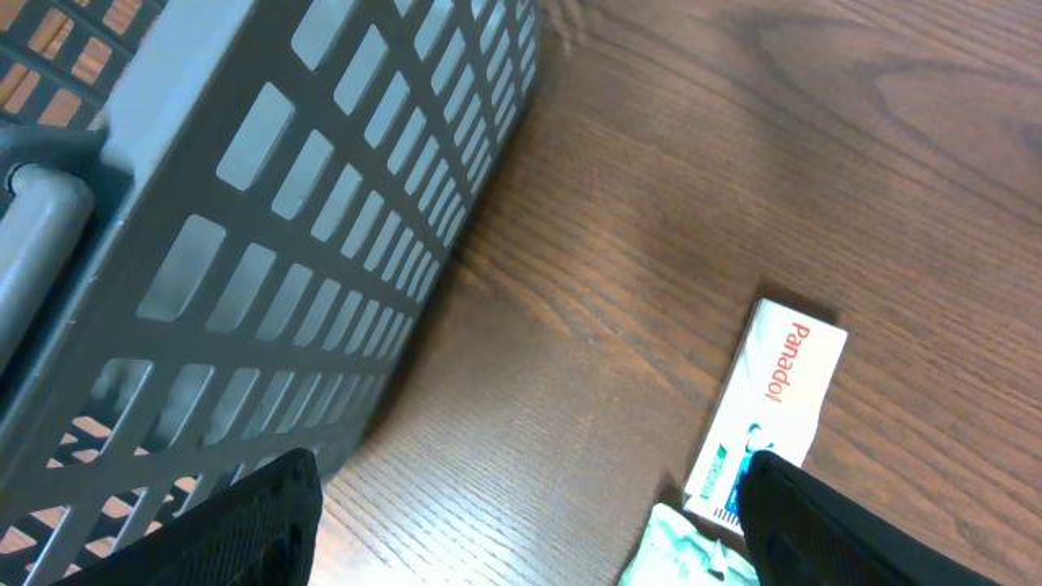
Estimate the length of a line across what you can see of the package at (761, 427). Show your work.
True size ~ 12.7 cm
Endpoints: (724, 527), (805, 315)
Apparent size = sqrt((805 - 724)**2 + (527 - 315)**2) = 227 px
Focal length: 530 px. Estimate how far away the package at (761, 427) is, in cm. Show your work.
Depth = focal length * true size / apparent size = 530 * 12.7 / 227 = 29.7 cm
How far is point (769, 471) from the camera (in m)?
0.085
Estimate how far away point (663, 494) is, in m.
0.316
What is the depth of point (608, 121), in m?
0.372
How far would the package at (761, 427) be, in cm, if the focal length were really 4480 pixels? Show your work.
Depth = focal length * true size / apparent size = 4480 * 12.7 / 227 = 250.6 cm
